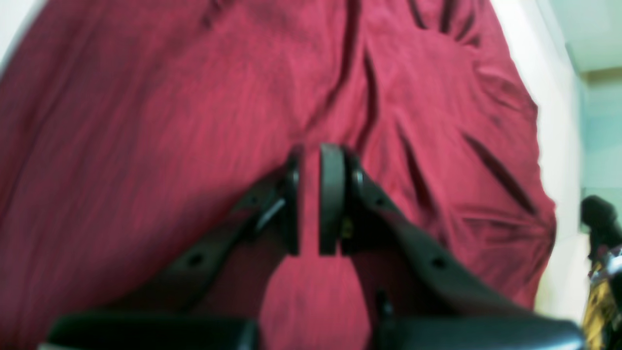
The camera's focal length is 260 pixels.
Question: Between point (90, 48) and point (376, 97), which is further from where the shot was taken? Return JSON.
Answer: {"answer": "point (376, 97)"}

Question: Quick one: depth of point (44, 314)? In cm, please. A rough figure will do. Return JSON.
Answer: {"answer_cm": 10}

Question: which one closer to camera, point (575, 148) or point (292, 249)? Return JSON.
Answer: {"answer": "point (292, 249)"}

Question: Depth ordering question: point (106, 47) in front of point (530, 94) relative to the camera? Return JSON.
Answer: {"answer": true}

Question: If you stretched a string from point (44, 314) straight to point (376, 97), how long would it be? In cm, please. A rough figure will do. Return JSON.
Answer: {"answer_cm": 22}

